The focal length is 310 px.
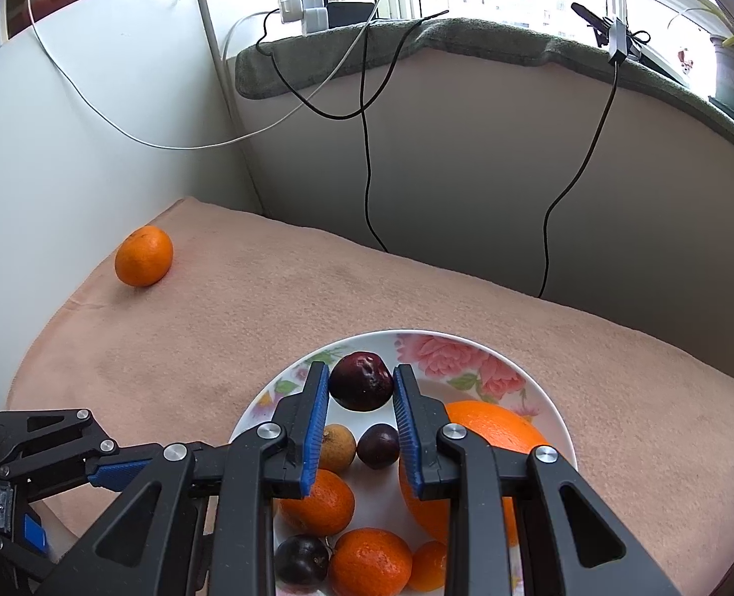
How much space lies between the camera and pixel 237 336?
0.23 m

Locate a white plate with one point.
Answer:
[461,346]

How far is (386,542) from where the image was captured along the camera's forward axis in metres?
0.10

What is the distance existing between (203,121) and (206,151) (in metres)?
0.05

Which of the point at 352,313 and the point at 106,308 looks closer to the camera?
the point at 352,313

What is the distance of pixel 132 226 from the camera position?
347 millimetres

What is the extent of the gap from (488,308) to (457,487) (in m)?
0.17

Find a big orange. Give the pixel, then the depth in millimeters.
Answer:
[498,422], 105 millimeters

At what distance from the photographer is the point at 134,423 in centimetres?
17.8

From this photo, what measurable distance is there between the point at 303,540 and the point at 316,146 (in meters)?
0.43

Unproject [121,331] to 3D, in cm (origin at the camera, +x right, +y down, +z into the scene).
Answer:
(-25.2, 3.5, 24.3)

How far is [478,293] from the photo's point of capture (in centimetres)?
22.9

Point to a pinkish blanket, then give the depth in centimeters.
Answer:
[306,299], 24.2 centimeters

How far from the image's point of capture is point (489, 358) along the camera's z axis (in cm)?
15.7

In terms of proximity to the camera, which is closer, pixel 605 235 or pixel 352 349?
pixel 352 349

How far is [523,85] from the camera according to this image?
209 mm

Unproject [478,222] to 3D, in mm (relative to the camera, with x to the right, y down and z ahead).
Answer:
(132, -88, 340)

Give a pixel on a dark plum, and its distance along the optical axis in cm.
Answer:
(360, 381), 10.9 cm

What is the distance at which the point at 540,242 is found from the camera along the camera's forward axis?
312 millimetres

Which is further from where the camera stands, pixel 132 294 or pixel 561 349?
pixel 132 294

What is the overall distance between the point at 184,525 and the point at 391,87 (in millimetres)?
366
